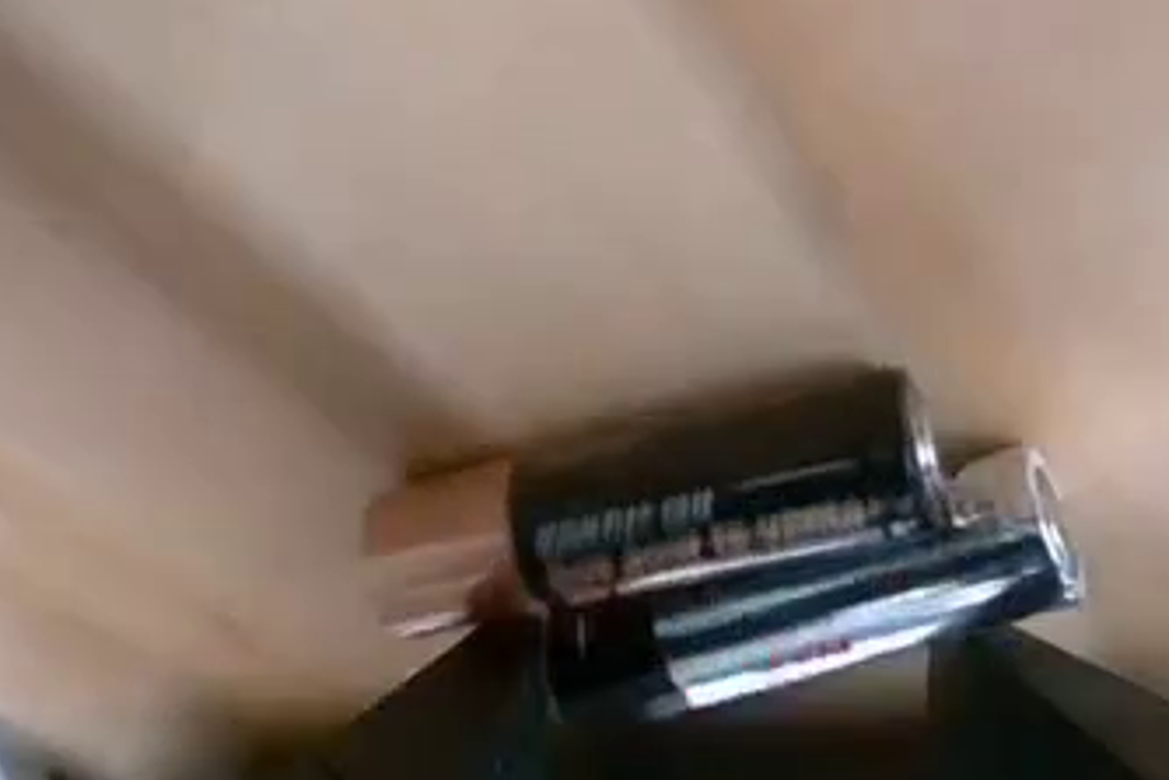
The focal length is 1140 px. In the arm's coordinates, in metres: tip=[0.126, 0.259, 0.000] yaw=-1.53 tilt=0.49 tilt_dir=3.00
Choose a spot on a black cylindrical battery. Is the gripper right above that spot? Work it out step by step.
Black cylindrical battery: at (796, 477)
Going straight down, the gripper lands at: (761, 650)
Gap right in the image ≈ 0.001 m
Gap up in the image ≈ 0.026 m
Image right, in the arm's axes = (cos(yaw), sin(yaw)) = (cos(-1.53), sin(-1.53)) = (0.041, -0.999)
Image up, in the arm's axes = (-sin(yaw), cos(yaw)) = (0.999, 0.041)
Move = gap right * image right + gap up * image up = 0.001 * (0.041, -0.999) + 0.026 * (0.999, 0.041) = (0.026, 0.000) m
Target = tip + move = (0.126, 0.259) + (0.026, 0.000) = (0.152, 0.259) m
Length of the move = sqrt(0.026^2 + 0.000^2) = 0.026 m
Lined up (within 0.02 m)? 0.026 >= 0.02, so no
